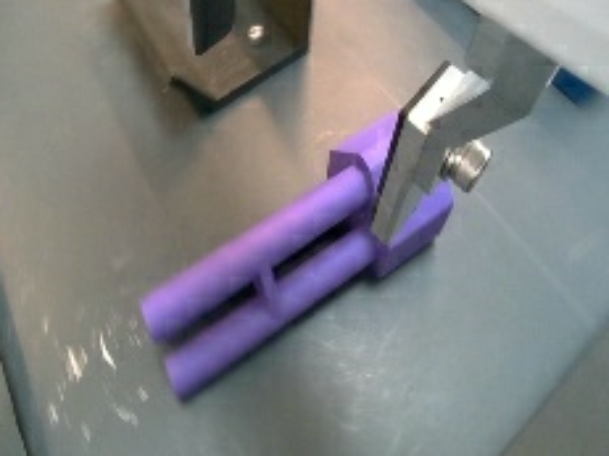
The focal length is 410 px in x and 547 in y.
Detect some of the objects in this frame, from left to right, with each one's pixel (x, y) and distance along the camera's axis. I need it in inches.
- purple plastic part: [354, 170]; 7.7 in
- blue object: [565, 80]; 10.8 in

